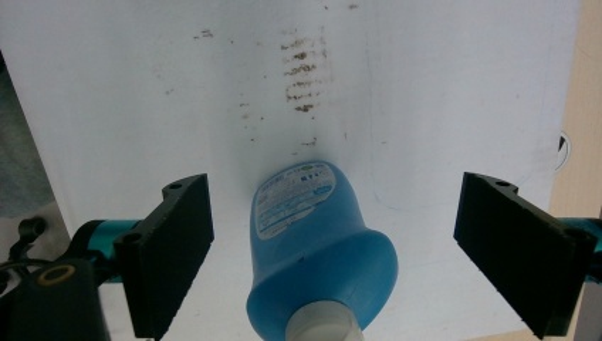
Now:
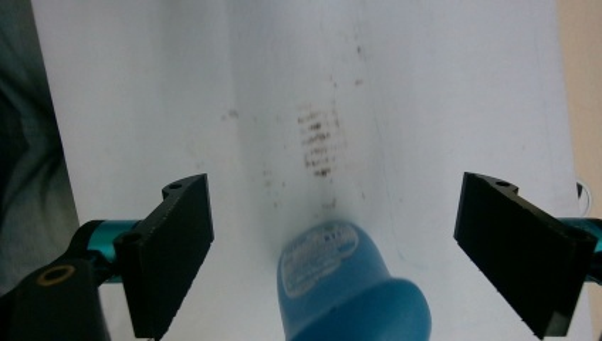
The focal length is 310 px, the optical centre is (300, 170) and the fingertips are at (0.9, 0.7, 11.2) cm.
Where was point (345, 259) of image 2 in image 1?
[320, 204]
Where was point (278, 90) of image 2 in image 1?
[261, 7]
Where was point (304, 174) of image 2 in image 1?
[285, 108]
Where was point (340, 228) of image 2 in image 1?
[318, 168]
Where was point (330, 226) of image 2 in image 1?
[308, 166]
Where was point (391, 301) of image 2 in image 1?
[360, 254]
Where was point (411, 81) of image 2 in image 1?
[413, 11]
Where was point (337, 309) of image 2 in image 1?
[305, 259]
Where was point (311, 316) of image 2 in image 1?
[280, 262]
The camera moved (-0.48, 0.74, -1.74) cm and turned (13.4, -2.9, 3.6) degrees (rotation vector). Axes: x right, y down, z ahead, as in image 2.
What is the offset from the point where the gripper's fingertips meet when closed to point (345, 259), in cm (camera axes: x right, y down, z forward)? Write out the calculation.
Match in image 1: (320, 204)
Lens distortion: small
Without the rotation = (320, 204) rotated by (-13.4, 2.9, -3.6) degrees = (342, 279)
Parallax in y = 279 - 259 = 20 px
Pixels from centre = 279 - 170 = 109 px
Depth = (focal length * move down - pixels from centre * move ahead) / parallax = (310 * 0.74 - 109 * (-1.74)) / 20 = (229.4 - (-189.66)) / 20 = 419.06 / 20 = 21.0 cm
Right of the camera = (x - centre x) * depth / focal length = (345 - 300) * 21.0 / 310 = 3.0 cm
Down from the camera = (y - centre y) * depth / focal length = (259 - 170) * 21.0 / 310 = 6.0 cm
Offset = (right, down, depth) - fingertips = (3.0, 6.0, 21.0) - (0.9, 0.7, 11.2) = (2.1, 5.3, 9.8) cm
Is that point where the fingertips would close? no
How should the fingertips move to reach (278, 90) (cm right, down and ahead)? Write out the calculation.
Match in image 1: (261, 7)
Lens distortion: small
Without the rotation = (261, 7) rotated by (-13.4, 2.9, -3.6) degrees = (272, 93)
Parallax in x = 272 - 278 = -6 px, too small to triangulate
Estimated depth ≈ 30.0 cm
Right of the camera = (x - centre x) * depth / focal length = (278 - 300) * 30.0 / 310 = -2.1 cm
Down from the camera = (y - centre y) * depth / focal length = (90 - 170) * 30.0 / 310 = -7.7 cm
Offset = (right, down, depth) - fingertips = (-2.1, -7.7, 30.0) - (0.9, 0.7, 11.2) = (-3.0, -8.4, 18.8) cm
Is that point where the fingertips would close? no
